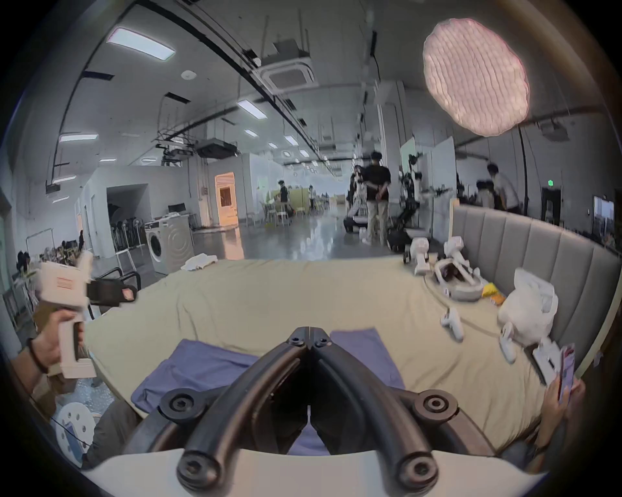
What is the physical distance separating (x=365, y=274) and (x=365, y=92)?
725.7 cm

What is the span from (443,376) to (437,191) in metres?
2.625

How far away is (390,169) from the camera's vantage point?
5.287 m

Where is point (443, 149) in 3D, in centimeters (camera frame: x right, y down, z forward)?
(211.1, -159.5, 216.9)

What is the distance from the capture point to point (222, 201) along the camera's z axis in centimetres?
735.3

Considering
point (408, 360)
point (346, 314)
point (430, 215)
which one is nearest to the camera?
point (408, 360)

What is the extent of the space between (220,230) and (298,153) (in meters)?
4.577

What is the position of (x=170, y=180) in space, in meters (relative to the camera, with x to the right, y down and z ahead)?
(-5.840, -2.863, 5.862)

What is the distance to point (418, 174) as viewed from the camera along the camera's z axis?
2.139 m

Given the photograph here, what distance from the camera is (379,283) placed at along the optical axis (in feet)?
2.679

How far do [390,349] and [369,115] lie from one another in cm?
789.9

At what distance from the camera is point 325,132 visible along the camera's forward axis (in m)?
7.196

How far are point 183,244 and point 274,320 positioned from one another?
261.9 cm

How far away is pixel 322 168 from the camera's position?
7.226m

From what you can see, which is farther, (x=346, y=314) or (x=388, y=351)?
(x=346, y=314)

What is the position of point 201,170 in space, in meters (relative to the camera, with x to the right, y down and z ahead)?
(-4.764, -3.414, 6.631)

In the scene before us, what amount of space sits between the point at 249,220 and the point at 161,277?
17.163 feet

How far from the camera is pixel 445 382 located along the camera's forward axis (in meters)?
0.280

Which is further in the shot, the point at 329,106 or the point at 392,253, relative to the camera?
the point at 329,106

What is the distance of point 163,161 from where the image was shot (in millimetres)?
5405

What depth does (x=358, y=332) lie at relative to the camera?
0.522 metres

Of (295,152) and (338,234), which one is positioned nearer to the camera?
(338,234)

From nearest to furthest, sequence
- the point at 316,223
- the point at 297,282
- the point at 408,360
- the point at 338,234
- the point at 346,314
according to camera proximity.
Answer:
the point at 408,360, the point at 346,314, the point at 297,282, the point at 338,234, the point at 316,223
